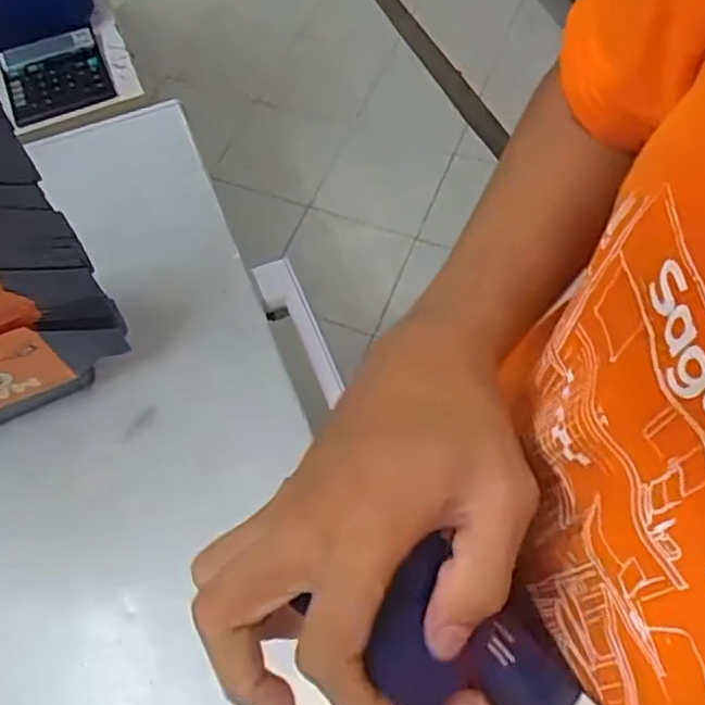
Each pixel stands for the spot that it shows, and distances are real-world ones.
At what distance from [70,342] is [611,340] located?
17.92 inches

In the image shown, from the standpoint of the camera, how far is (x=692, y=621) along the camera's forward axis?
9.66 inches

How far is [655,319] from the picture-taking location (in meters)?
0.24

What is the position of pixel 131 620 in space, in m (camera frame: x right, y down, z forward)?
(-0.186, 0.225, 0.608)

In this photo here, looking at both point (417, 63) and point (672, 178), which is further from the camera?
point (417, 63)

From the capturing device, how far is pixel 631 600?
0.27 metres

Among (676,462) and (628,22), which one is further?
(628,22)

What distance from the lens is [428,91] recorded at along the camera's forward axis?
1991 mm

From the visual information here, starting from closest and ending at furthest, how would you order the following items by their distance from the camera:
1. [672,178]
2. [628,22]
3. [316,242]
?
[672,178] < [628,22] < [316,242]

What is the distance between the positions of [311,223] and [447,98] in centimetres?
58.5

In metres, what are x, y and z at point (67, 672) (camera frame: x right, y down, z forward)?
(-0.238, 0.267, 0.605)

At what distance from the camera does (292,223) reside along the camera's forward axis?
1.86 metres

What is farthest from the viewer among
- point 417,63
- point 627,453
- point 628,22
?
point 417,63

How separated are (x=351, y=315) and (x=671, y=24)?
1375mm

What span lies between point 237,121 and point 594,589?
1.83m

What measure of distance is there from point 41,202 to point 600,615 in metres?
0.39

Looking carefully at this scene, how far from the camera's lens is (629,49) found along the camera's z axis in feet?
1.04

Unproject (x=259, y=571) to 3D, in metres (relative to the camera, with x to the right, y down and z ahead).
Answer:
(-0.033, 0.077, 0.256)

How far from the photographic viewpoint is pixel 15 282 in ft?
1.64

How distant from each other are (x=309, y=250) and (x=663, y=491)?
4.874 ft

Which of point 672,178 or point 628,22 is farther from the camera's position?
point 628,22

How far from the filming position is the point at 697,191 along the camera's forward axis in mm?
227

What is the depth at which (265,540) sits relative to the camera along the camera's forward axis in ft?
0.87
